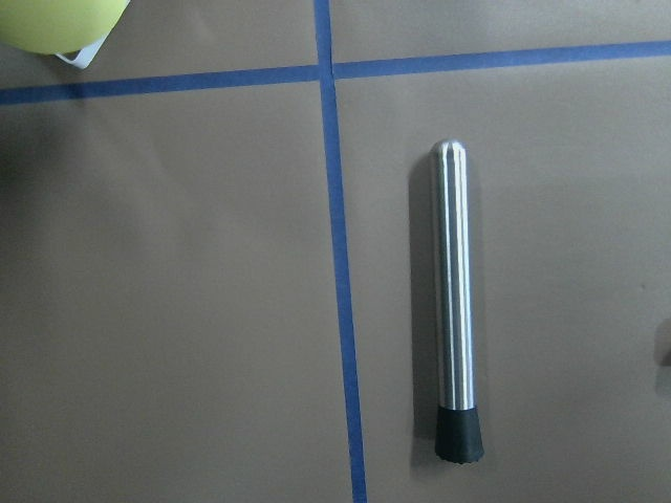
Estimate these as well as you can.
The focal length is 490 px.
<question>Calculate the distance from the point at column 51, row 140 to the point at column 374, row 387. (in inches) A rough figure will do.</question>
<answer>11 inches</answer>
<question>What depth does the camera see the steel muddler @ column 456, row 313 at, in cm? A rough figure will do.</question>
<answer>32 centimeters</answer>
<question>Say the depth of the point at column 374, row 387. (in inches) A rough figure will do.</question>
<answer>13 inches</answer>
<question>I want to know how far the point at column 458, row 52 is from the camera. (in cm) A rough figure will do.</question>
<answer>32 centimeters</answer>
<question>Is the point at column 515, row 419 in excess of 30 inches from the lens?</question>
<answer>no</answer>
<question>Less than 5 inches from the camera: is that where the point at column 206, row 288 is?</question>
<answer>no</answer>
